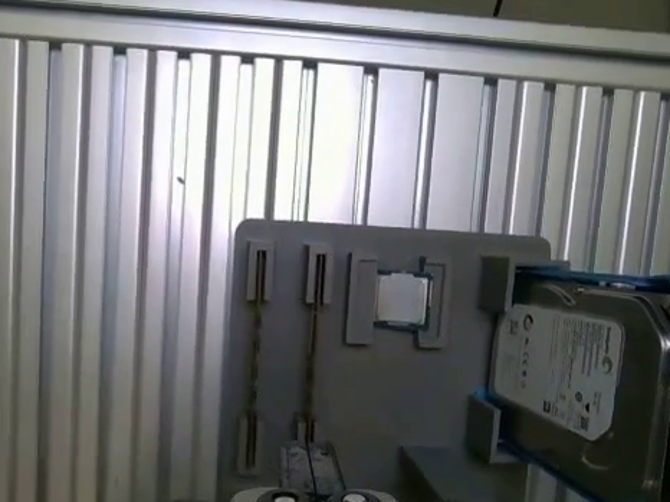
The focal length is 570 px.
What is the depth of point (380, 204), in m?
0.367
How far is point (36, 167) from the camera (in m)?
0.355
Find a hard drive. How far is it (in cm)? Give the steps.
Location: (597, 400)
Edge pixels: (582, 493), (615, 284)
Span in the image = √((615 - 582)² + (493 - 284)²) = 212 px
Physical span ≈ 10.3 cm
Depth = focal length · physical span / span in the image = 570 · 10.3 / 212 = 27.7 cm
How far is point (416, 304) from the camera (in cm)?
35.9
